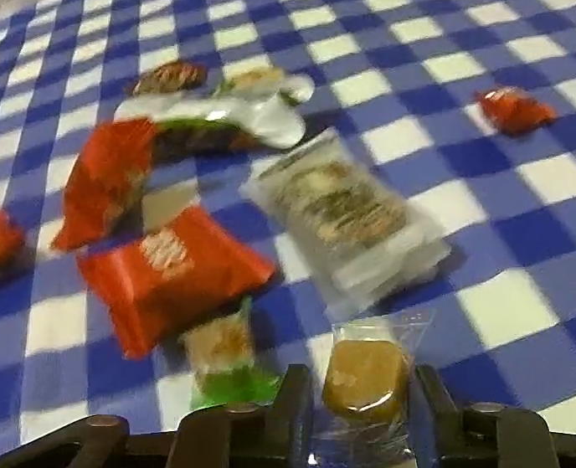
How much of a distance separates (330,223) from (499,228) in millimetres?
69

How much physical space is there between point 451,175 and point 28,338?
19.5 cm

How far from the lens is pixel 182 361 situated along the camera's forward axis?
219 mm

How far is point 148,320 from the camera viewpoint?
0.693 feet

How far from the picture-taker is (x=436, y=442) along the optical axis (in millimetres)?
92

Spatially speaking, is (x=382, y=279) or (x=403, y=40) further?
(x=403, y=40)

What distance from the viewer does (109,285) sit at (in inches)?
8.52

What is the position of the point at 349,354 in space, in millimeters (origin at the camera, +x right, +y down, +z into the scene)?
(14, 28, 143)

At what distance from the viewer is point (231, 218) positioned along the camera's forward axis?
274mm

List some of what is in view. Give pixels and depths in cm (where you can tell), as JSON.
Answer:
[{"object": "green-ended sweet", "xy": [223, 355], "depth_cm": 20.1}, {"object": "crumpled red wrapper", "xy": [106, 178], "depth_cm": 24.9}, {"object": "clear cracker pack", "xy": [350, 214]}, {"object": "flat red packet", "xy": [173, 265], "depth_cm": 21.9}, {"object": "clear wrapper", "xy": [366, 378]}, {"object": "lone red candy", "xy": [513, 109], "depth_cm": 27.4}]

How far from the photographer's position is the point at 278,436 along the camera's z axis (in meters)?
0.094

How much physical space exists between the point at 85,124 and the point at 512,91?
0.245 meters

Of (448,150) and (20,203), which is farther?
(20,203)

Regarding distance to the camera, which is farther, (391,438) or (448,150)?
(448,150)

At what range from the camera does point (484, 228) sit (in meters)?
0.240

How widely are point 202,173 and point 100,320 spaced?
0.094 m

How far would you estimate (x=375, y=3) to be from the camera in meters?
0.420

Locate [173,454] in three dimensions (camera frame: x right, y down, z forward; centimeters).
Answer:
(-1.6, 3.0, 8.1)
